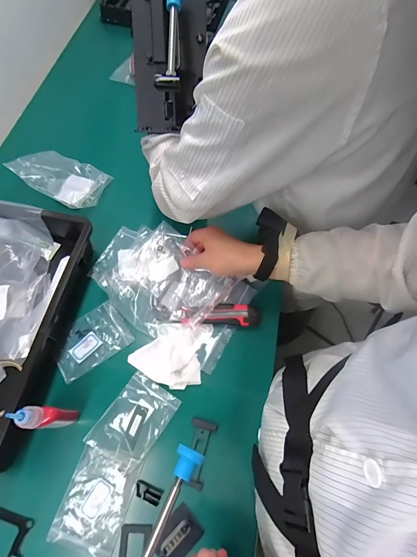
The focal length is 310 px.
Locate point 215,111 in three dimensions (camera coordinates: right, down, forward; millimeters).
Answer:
(8, -188, 354)

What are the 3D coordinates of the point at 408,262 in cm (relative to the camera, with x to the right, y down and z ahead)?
(25.2, -2.0, 39.6)

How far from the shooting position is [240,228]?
724mm

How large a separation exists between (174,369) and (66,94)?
3.099 ft

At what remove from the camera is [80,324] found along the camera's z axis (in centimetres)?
57.5

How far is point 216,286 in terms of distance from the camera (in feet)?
1.917

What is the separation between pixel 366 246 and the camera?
439mm

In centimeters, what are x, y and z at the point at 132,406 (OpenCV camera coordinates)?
(-12.4, 20.8, 51.3)

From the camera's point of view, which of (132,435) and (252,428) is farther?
(252,428)

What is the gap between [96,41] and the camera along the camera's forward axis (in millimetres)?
931

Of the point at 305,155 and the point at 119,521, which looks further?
the point at 119,521

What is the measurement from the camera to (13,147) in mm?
1012

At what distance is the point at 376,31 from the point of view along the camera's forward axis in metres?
0.290

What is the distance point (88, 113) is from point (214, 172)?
824mm

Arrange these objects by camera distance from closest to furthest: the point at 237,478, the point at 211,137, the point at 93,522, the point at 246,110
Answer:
the point at 246,110 → the point at 211,137 → the point at 93,522 → the point at 237,478

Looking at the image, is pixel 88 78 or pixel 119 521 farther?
pixel 88 78

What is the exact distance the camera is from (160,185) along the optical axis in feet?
1.623

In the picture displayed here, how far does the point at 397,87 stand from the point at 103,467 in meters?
0.634

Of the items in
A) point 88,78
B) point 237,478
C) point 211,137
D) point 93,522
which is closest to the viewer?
point 211,137

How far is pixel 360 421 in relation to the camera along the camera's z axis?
27.5 centimetres

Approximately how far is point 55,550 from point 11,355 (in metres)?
0.284

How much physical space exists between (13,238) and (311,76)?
57.9 cm

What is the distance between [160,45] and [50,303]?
0.436 meters
